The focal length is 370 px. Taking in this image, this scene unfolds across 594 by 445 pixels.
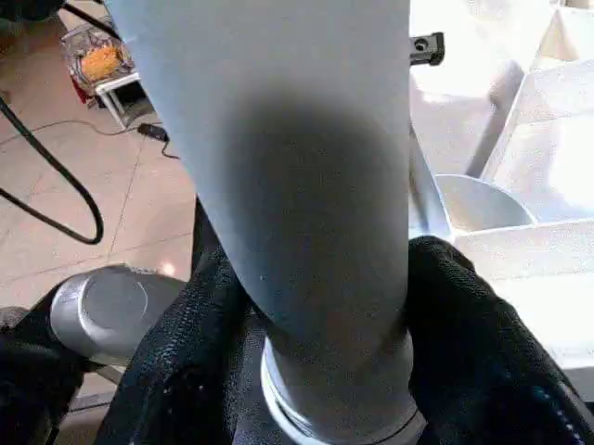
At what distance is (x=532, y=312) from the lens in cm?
19.0

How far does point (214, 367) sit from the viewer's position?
65 millimetres

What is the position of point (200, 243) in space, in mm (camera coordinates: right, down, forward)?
(-62, 11, 243)

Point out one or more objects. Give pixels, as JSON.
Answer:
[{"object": "leg", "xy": [306, 185]}]

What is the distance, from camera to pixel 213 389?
0.210ft

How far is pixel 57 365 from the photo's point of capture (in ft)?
1.029

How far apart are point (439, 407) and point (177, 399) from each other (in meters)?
0.051

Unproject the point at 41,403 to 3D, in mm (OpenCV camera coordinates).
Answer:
(-199, 140, 289)

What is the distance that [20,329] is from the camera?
1.056 feet

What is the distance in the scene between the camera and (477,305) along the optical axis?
2.90 inches

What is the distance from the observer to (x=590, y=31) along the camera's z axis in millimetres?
301

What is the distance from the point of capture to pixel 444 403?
73 millimetres
